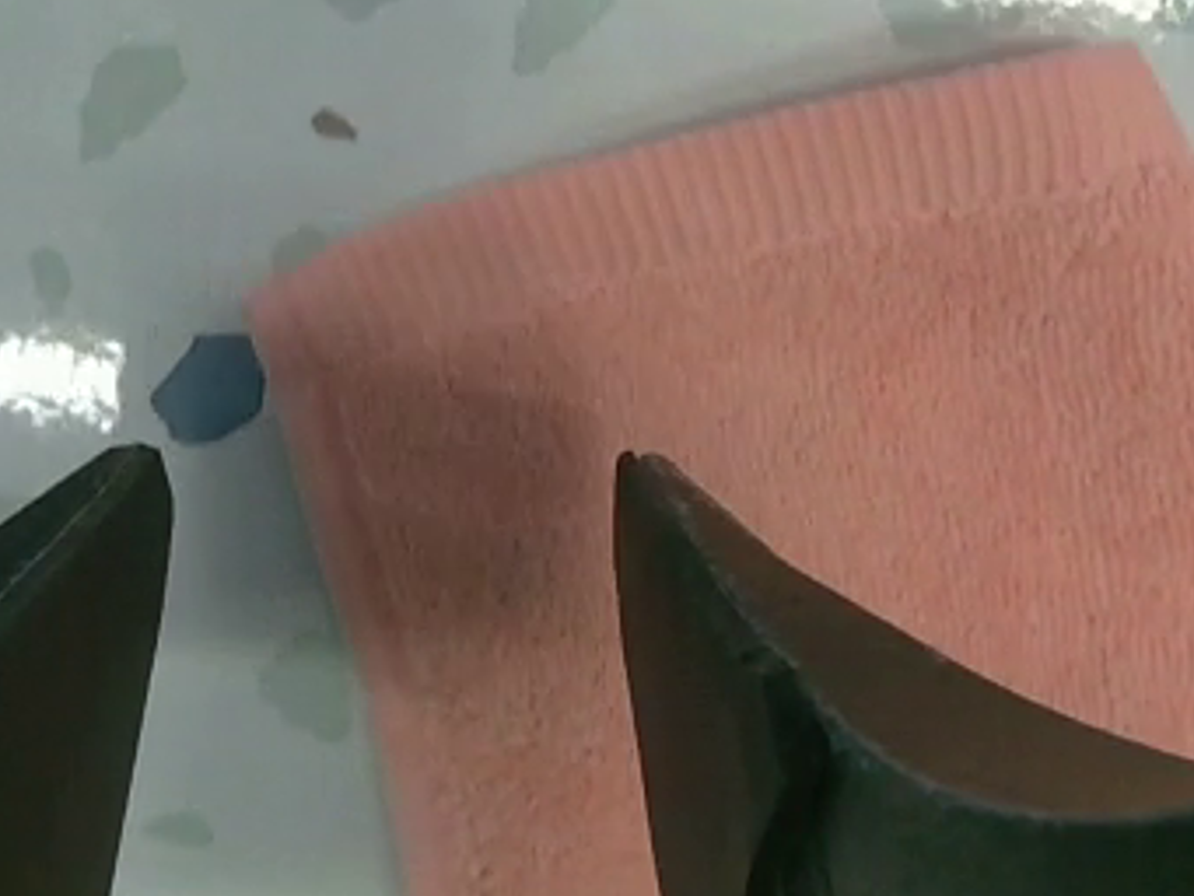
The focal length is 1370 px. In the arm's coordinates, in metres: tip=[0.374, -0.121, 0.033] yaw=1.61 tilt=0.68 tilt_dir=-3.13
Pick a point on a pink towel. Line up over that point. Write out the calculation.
Pink towel: pixel (954, 330)
Where the gripper would land: (388, 432)
Error right in the image ~ 0.069 m
Error up in the image ~ 0.012 m
Image right, in the arm's axes = (cos(yaw), sin(yaw)) = (cos(1.61), sin(1.61)) = (-0.039, 0.999)
Image up, in the arm's axes = (-sin(yaw), cos(yaw)) = (-0.999, -0.039)
Move = error right * image right + error up * image up = 0.069 * (-0.039, 0.999) + 0.012 * (-0.999, -0.039) = (-0.015, 0.068) m
Target = tip + move = (0.374, -0.121) + (-0.015, 0.068) = (0.359, -0.053) m
Distance to move = sqrt((-0.015)**2 + 0.068**2) = 0.070 m
Lined up before the move (within 0.02 m)? 0.070 >= 0.02, so no
